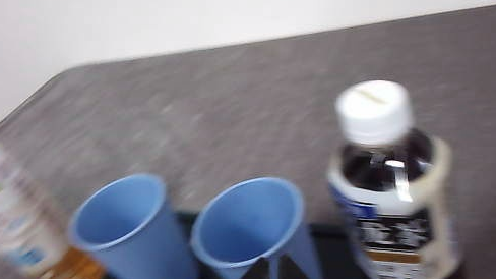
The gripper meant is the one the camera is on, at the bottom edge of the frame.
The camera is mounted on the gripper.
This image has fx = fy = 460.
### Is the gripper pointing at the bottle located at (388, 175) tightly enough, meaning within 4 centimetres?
Nope.

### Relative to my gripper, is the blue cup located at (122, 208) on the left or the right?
Left.

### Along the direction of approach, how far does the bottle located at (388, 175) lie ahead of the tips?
9.6 centimetres.

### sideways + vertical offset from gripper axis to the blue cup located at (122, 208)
14.0 centimetres left, 12.4 centimetres down.

